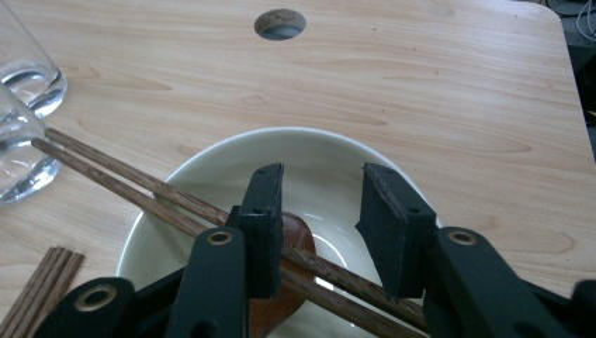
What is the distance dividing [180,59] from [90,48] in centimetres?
9.4

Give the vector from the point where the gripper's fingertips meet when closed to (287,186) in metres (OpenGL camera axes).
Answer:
(-0.014, -0.003, -0.048)

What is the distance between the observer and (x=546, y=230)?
0.587 ft

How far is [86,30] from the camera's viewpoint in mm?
303

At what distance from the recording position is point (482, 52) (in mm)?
259

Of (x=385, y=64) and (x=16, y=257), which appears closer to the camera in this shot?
(x=16, y=257)

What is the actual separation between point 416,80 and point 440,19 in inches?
3.50

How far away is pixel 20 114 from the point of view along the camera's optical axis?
0.629 ft

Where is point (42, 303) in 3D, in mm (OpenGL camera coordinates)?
(-142, -75, -170)

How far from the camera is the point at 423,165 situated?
20.5 centimetres

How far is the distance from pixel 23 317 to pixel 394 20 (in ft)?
1.14

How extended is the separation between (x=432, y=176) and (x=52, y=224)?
24.9 centimetres

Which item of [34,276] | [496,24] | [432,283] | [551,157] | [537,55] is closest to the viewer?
[432,283]

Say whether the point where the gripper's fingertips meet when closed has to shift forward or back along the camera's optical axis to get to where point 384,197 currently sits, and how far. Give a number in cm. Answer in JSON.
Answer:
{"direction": "back", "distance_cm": 2.8}

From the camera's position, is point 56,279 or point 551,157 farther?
point 551,157

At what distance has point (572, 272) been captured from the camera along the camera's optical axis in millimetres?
166

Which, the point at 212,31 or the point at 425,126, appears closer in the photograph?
the point at 425,126

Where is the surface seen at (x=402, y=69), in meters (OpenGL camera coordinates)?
(0.088, 0.082, -0.252)

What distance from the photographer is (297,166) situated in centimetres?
15.1

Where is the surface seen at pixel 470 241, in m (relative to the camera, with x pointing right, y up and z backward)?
(0.039, -0.016, -0.068)

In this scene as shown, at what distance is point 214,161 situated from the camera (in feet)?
0.45

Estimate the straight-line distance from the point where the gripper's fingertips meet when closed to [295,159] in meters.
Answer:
0.04

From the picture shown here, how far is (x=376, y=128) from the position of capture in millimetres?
223

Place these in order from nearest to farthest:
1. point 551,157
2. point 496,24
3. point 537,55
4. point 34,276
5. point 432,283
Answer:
point 432,283 → point 34,276 → point 551,157 → point 537,55 → point 496,24

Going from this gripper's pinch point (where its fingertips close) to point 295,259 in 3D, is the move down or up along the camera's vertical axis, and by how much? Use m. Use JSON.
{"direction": "down", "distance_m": 0.021}

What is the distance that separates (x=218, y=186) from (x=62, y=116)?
0.619 feet

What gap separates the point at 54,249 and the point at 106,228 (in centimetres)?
3.0
